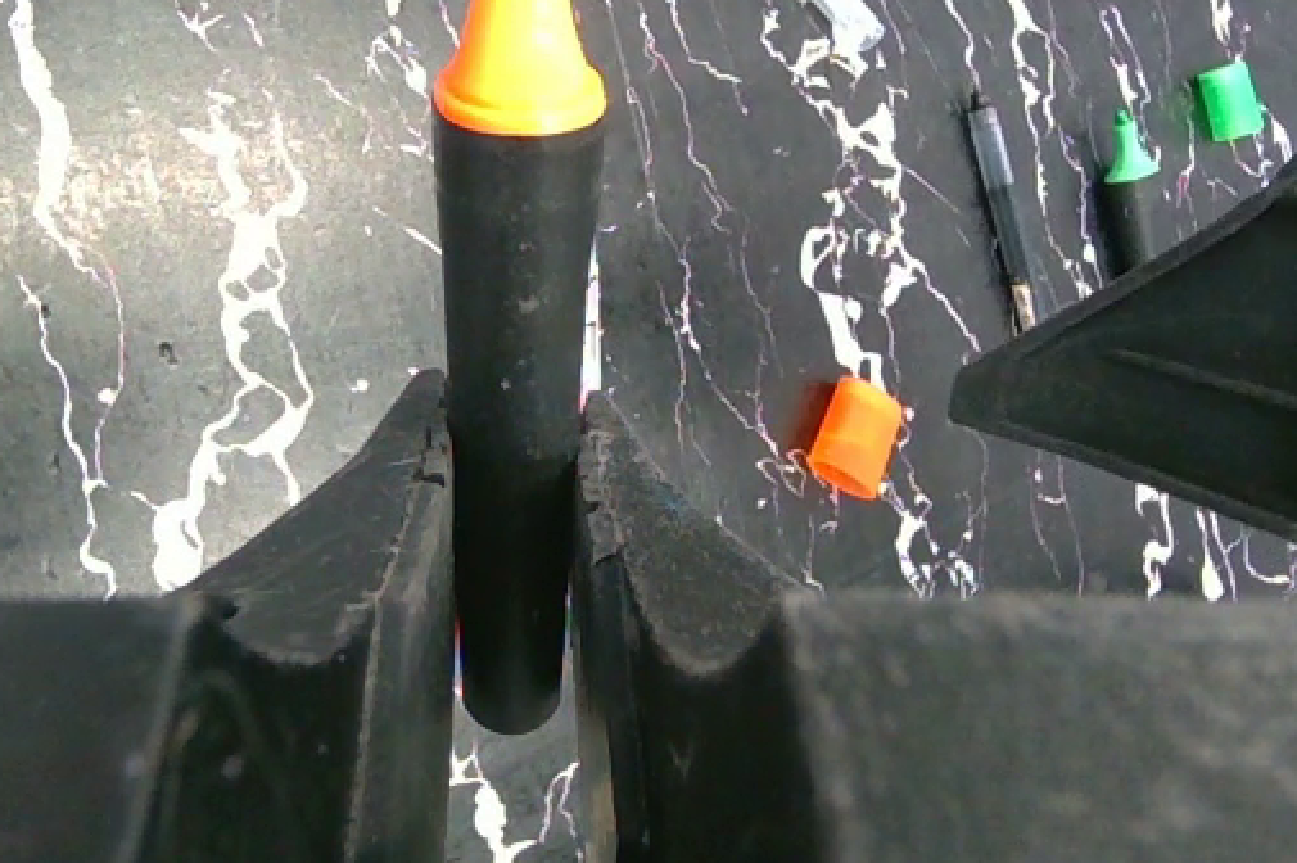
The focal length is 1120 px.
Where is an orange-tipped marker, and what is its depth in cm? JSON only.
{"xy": [517, 260], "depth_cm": 10.4}
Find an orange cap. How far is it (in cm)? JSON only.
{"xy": [856, 435], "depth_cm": 34.9}
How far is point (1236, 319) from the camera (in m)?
0.21
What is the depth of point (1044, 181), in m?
0.43
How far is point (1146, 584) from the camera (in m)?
0.44
